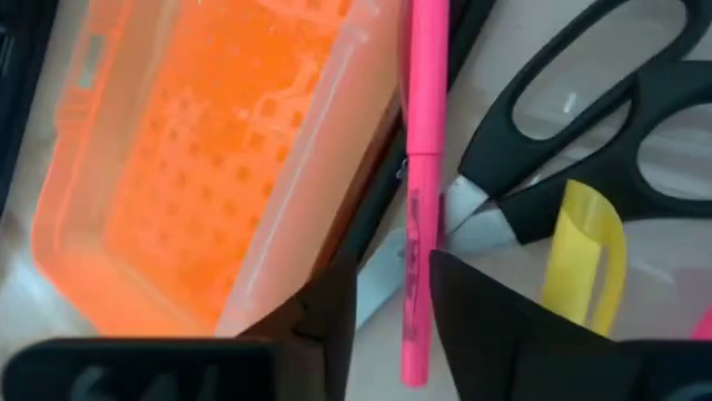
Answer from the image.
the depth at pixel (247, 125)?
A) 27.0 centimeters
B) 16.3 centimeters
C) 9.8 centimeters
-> B)
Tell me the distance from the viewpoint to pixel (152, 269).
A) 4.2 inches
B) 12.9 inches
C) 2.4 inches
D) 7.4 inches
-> D)
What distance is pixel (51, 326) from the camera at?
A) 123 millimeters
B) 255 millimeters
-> B)
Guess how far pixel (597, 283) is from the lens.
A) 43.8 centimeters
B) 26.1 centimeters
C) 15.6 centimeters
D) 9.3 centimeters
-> D)
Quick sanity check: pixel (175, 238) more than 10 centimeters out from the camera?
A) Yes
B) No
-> A)
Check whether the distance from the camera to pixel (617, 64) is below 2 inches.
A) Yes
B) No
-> B)
